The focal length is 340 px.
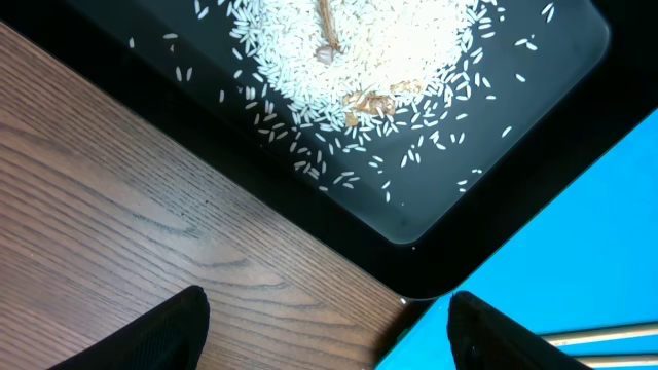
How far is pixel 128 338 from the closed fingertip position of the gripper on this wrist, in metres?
0.050

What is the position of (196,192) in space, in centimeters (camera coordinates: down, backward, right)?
(0.4, -19.7, -7.9)

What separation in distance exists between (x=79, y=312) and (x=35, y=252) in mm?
51

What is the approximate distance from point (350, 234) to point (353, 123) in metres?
0.064

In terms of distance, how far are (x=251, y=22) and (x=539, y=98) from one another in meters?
0.159

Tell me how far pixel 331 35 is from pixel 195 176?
0.108 m

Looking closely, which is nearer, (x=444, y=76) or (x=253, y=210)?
(x=444, y=76)

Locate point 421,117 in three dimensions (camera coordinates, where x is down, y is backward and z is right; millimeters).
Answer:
(-38, -184, 50)

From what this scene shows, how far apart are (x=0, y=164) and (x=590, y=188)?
34.9cm

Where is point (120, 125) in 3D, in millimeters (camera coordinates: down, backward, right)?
(-33, -181, -114)

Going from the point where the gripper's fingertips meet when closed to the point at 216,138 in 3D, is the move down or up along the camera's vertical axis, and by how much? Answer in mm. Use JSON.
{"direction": "up", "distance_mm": 59}

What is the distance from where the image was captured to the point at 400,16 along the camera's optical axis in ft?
0.536

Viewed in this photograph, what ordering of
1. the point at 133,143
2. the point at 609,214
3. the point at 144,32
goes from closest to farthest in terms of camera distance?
1. the point at 144,32
2. the point at 133,143
3. the point at 609,214

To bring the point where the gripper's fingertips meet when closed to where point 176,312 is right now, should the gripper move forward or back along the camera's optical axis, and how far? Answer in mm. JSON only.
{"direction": "back", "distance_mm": 19}

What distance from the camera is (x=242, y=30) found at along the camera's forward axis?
0.534 ft

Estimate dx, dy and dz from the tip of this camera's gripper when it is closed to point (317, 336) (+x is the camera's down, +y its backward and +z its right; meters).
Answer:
(0.076, -0.148, -0.009)

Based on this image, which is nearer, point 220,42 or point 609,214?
point 220,42

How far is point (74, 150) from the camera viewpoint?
0.604 feet

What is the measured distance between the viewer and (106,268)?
0.214 meters

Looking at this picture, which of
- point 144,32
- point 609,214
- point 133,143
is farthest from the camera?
point 609,214

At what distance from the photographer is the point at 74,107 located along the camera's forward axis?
0.576 feet

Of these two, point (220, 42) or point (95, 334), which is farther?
point (95, 334)

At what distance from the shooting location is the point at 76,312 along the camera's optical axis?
22.6 centimetres

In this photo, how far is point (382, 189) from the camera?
0.200 m

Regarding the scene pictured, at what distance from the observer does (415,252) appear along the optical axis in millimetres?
211

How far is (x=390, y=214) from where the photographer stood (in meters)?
0.206
